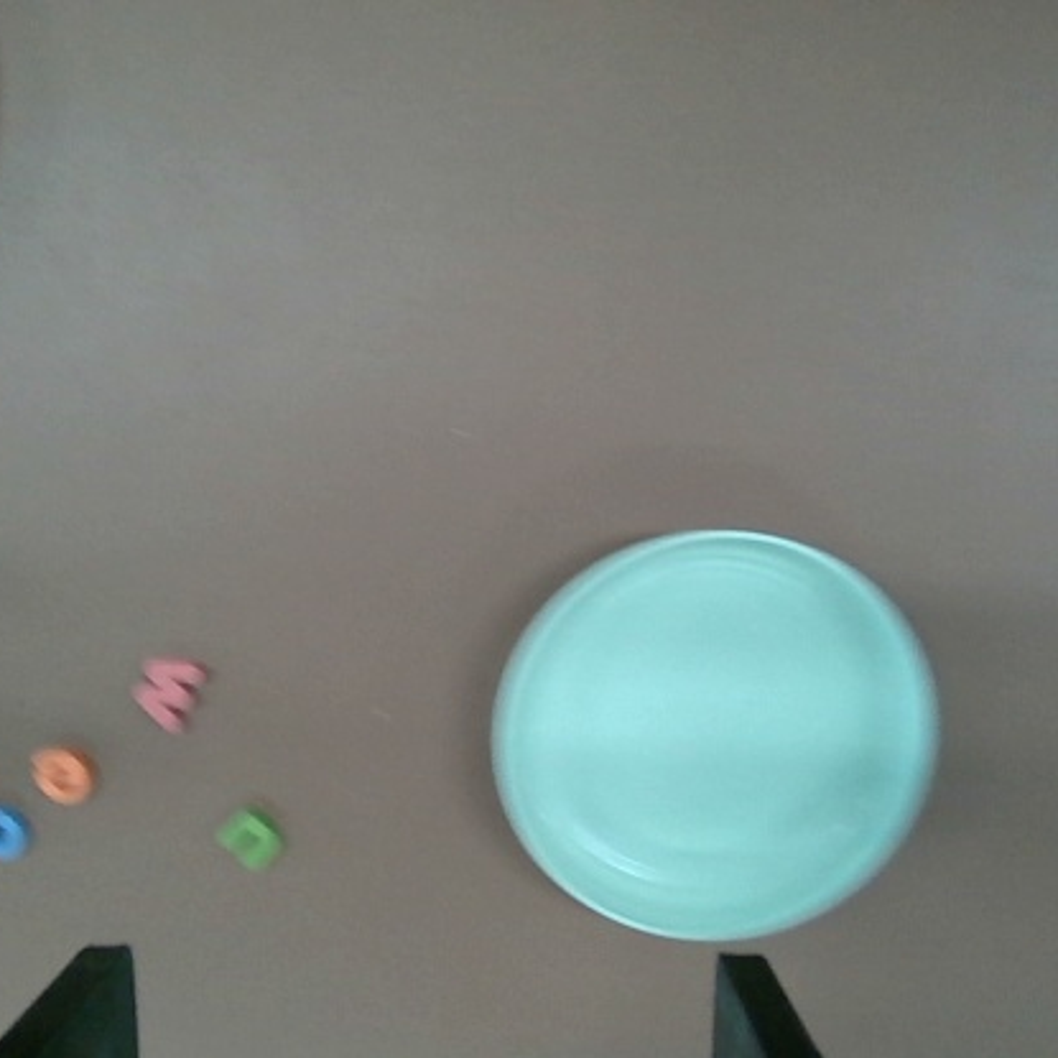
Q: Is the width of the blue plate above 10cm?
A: yes
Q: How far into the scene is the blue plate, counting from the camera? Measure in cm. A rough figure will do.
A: about 47cm
